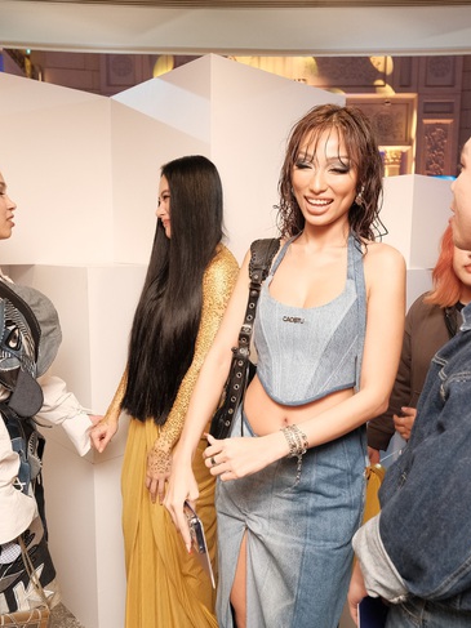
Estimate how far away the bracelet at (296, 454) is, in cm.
95.0
